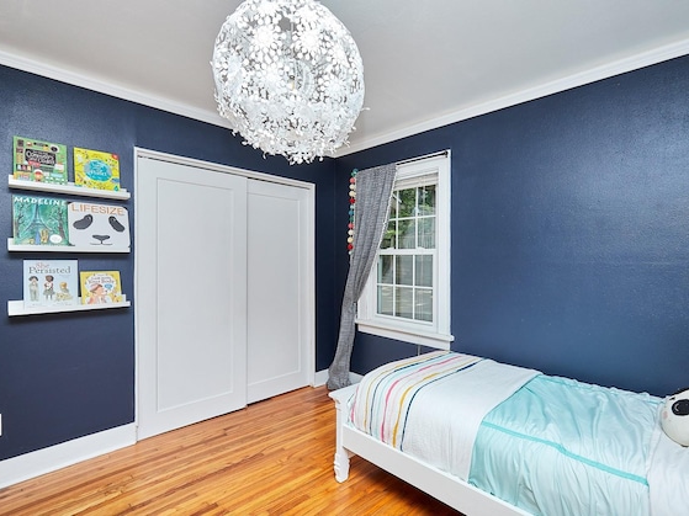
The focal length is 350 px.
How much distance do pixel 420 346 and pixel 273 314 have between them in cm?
141

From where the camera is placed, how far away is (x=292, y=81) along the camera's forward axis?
4.18 ft

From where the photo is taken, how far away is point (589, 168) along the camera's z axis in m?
2.14

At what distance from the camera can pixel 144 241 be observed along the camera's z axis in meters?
2.64

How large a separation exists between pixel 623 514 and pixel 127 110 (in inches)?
136

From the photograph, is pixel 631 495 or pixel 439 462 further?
pixel 439 462

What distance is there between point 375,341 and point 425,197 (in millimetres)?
1466

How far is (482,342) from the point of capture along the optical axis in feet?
8.68

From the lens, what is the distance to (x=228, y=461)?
236cm

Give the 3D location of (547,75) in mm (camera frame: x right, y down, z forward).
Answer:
(1319, -1179, 2208)

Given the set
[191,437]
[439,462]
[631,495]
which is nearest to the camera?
[631,495]

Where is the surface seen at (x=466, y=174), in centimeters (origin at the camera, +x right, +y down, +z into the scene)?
(97, -66, 274)

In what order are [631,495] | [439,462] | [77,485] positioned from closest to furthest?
[631,495] < [439,462] < [77,485]

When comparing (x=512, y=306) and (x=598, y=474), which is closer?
(x=598, y=474)

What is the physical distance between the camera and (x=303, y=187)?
3599 millimetres

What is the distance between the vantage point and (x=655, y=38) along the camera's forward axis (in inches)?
70.7

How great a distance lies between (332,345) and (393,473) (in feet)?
6.64

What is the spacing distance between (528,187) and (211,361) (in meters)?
2.79

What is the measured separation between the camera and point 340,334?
11.7 ft

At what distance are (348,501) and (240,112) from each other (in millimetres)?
2014

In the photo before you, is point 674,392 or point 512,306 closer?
point 674,392

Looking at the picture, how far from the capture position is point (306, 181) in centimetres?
357

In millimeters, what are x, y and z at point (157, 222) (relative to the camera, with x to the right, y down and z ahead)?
(-1382, -266, 2702)
